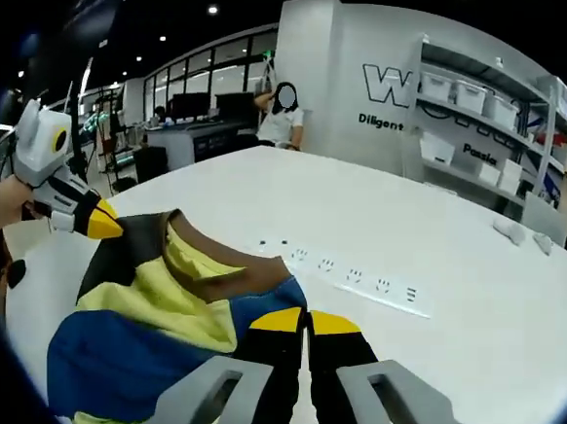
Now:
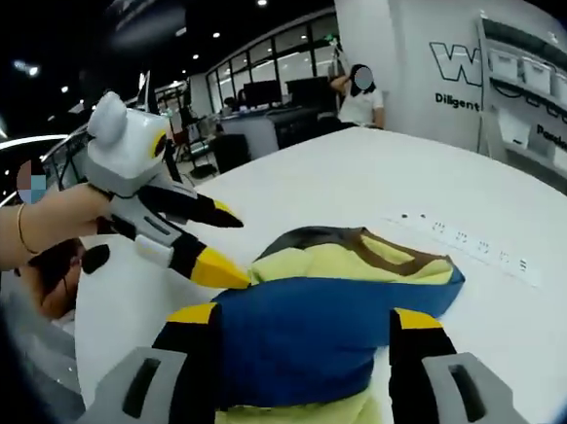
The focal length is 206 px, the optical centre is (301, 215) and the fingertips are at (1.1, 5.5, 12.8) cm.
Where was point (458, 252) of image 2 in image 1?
[318, 282]
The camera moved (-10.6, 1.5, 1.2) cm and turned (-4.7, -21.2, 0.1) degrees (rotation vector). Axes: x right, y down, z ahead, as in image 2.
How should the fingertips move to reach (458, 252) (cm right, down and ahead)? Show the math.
Match in image 1: (318, 282)
Lens distortion: too large to triangulate
Estimated depth ≈ 22.1 cm
Right of the camera ≈ 21.6 cm
Down from the camera ≈ 5.0 cm
Offset = (right, down, depth) - fingertips = (21.6, 5.0, 22.1) - (1.1, 5.5, 12.8) = (20.5, -0.5, 9.3) cm
Between the fingers? no
